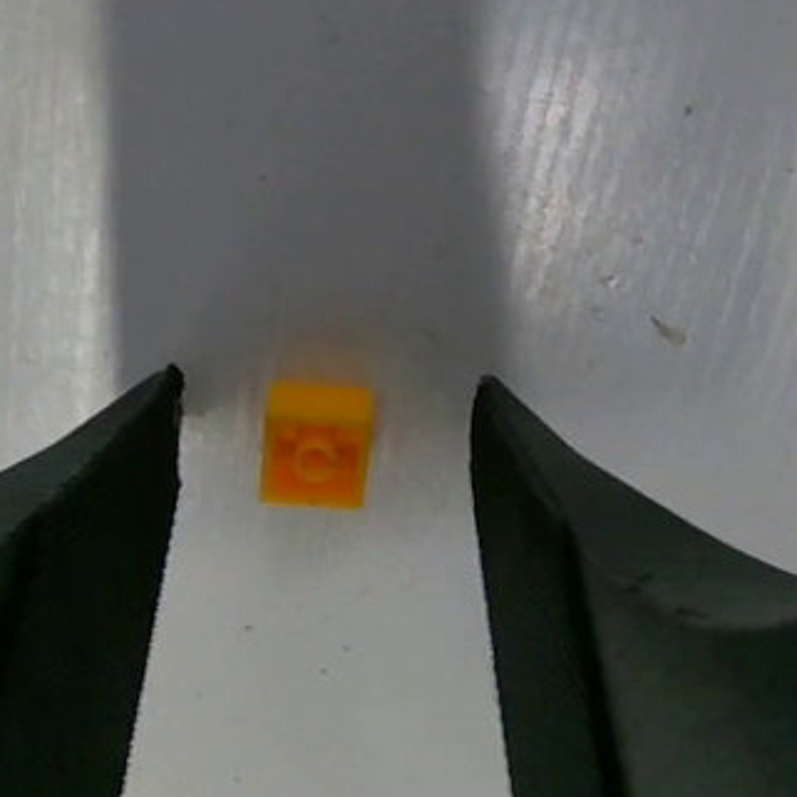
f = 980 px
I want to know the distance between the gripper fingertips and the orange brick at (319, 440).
0.8 centimeters
